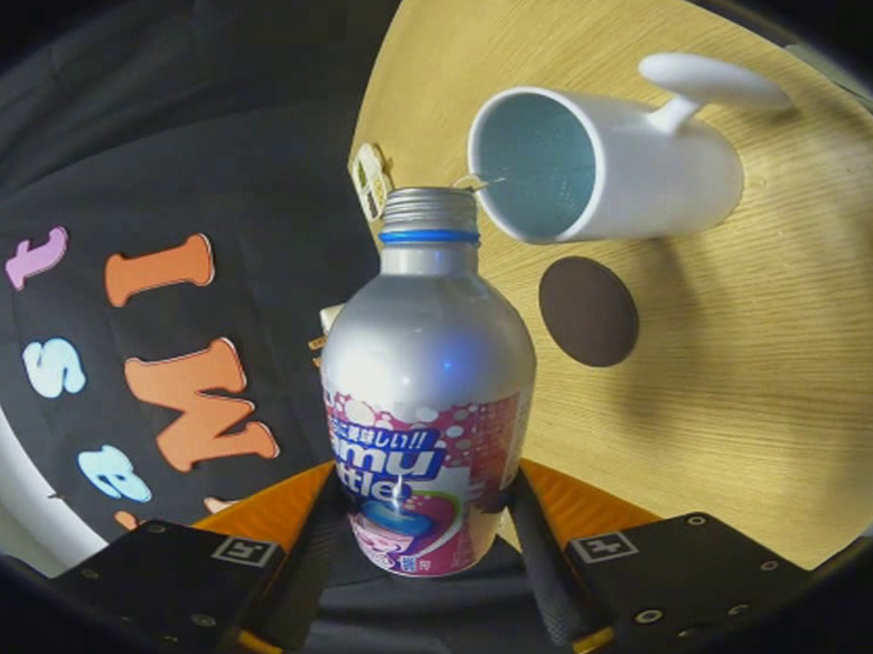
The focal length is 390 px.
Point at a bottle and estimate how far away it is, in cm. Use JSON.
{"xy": [427, 359], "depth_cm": 9.3}
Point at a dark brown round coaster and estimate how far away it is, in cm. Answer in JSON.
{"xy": [588, 312], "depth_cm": 20.4}
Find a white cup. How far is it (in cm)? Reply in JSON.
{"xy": [605, 167], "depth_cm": 8.2}
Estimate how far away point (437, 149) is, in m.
0.311
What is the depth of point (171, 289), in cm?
59.9
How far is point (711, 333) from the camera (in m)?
0.134
